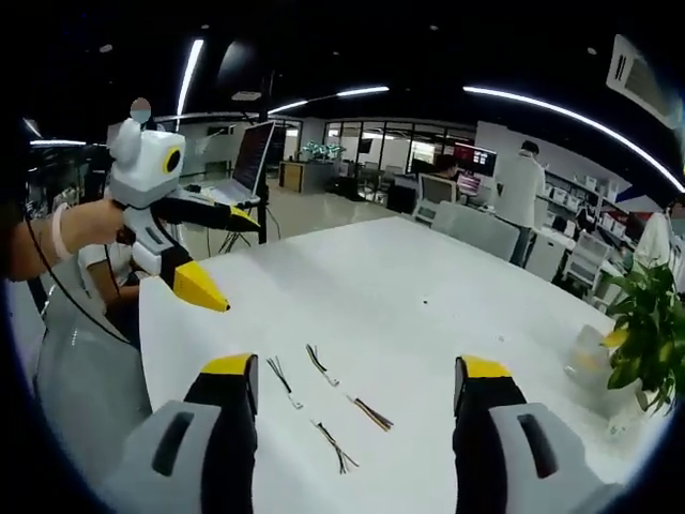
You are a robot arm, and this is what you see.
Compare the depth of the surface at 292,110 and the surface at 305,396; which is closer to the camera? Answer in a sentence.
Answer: That's the surface at 305,396.
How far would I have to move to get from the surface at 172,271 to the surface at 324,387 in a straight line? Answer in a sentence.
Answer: It's about 10.1 inches.
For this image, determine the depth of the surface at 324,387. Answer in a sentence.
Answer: It's roughly 11.5 inches from the lens.
